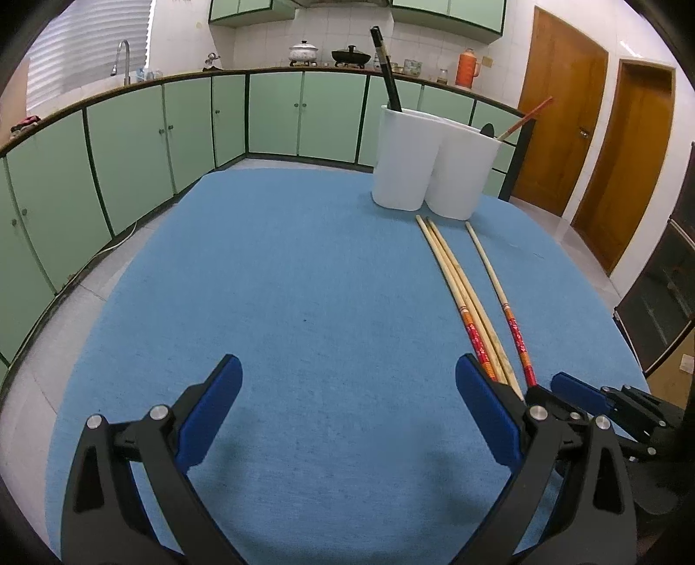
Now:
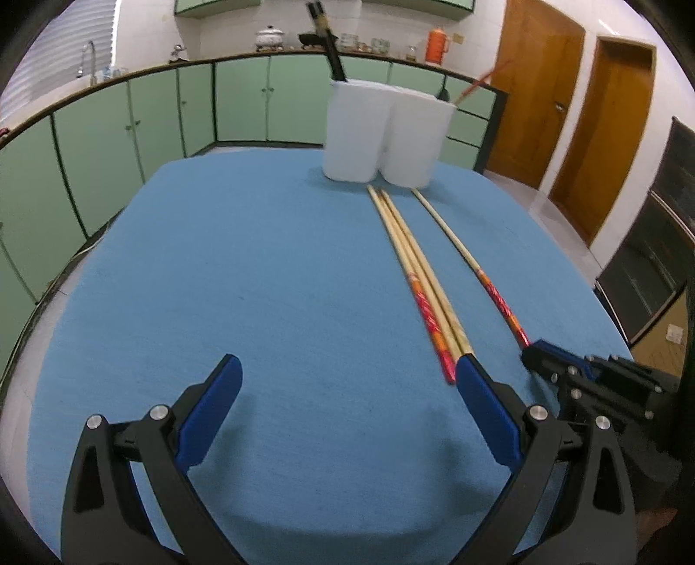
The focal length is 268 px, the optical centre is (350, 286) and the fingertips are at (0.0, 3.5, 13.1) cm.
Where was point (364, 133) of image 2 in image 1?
[415, 164]
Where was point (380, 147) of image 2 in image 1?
[430, 178]
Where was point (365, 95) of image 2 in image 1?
[420, 127]
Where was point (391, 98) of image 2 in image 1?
[444, 131]
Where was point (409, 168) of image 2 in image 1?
[455, 200]
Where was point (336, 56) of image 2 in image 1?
[395, 87]
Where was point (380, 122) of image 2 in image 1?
[431, 154]
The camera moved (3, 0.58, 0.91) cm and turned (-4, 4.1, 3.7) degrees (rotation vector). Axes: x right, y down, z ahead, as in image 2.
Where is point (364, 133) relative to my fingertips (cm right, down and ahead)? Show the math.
Match in image 1: (415, 164)
Lens distortion: too large to triangulate
Estimated depth ≈ 26.0 cm
Right of the camera ≈ 1.5 cm
Down from the camera ≈ -16.7 cm
From the fingertips = (right, down, depth) - fingertips = (1.5, -16.7, 26.0) - (0.0, 3.5, 13.1) = (1.5, -20.2, 12.9) cm
Would the fingertips close on that exact spot? no
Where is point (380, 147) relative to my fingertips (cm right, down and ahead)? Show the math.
Match in image 1: (430, 178)
Lens distortion: too large to triangulate
Estimated depth ≈ 28.4 cm
Right of the camera ≈ 3.6 cm
Down from the camera ≈ -16.3 cm
From the fingertips = (right, down, depth) - fingertips = (3.6, -16.3, 28.4) - (0.0, 3.5, 13.1) = (3.6, -19.8, 15.3) cm
Would the fingertips close on that exact spot? no
